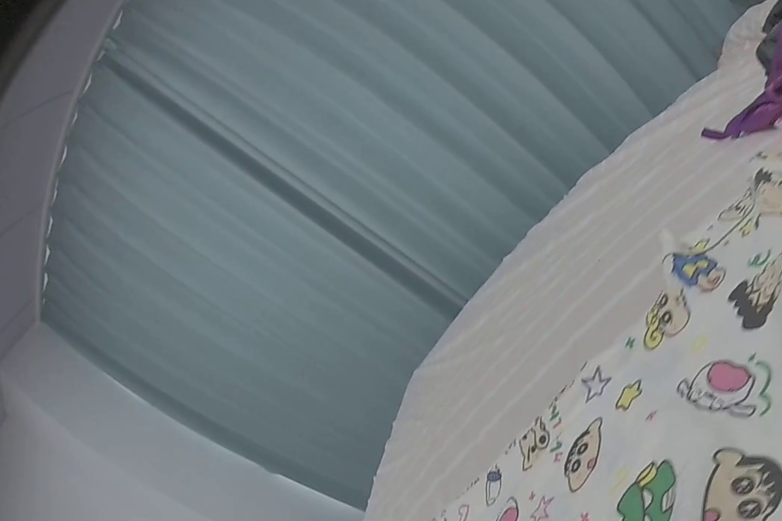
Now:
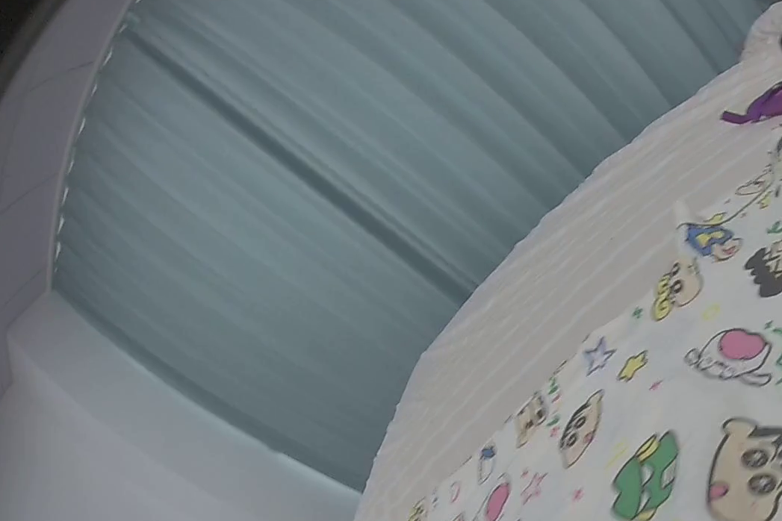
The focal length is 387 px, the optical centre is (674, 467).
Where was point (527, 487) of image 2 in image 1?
[536, 510]
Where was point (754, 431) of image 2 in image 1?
[741, 460]
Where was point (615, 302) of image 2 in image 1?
[608, 328]
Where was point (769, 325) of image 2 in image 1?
[752, 357]
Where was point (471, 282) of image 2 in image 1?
[459, 296]
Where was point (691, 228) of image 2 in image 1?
[677, 258]
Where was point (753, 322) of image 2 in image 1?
[737, 355]
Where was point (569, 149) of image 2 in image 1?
[551, 160]
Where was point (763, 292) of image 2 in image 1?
[746, 325]
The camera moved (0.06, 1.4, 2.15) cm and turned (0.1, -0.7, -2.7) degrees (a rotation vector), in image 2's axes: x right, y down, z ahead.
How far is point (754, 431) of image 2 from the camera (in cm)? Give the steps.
Same point in image 1: (741, 460)
Lens distortion: small
Without the rotation = (741, 460) rotated by (-0.1, 0.7, 2.7) degrees = (746, 464)
Shift in y = 464 − 431 = 33 px
Pixels from centre = 464 − 467 = -3 px
Depth = (focal length × move down − pixels from centre × move ahead) ÷ shift = (387 × 1.4 − (-3) × 2.15) ÷ 33 = (541.8 − (-6.45)) ÷ 33 = 548.25 ÷ 33 = 16.6 cm
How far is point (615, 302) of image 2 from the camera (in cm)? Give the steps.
Same point in image 1: (608, 328)
Lens distortion: too large to triangulate
Depth ≈ 32.5 cm
